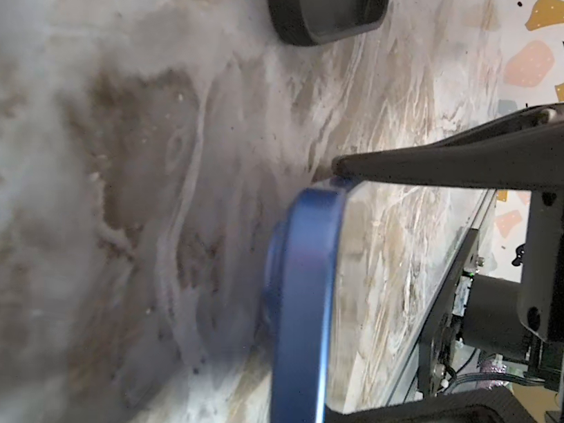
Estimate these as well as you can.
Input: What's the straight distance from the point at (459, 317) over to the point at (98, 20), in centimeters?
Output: 40.4 cm
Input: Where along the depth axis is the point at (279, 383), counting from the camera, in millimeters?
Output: 67 mm
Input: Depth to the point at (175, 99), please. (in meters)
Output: 0.103 m
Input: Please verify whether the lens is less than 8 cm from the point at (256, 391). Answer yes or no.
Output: no
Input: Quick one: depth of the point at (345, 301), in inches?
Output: 8.2 in
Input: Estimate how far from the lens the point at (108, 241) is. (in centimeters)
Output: 9.3 cm
